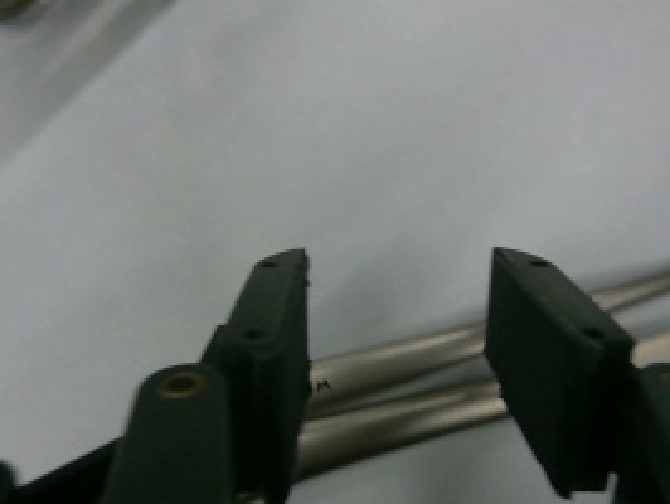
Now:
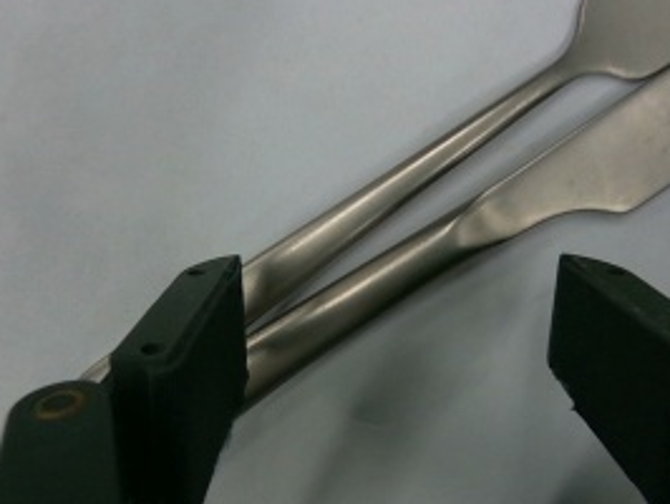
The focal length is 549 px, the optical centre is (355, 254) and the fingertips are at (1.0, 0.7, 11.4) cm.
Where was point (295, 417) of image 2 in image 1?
[349, 496]
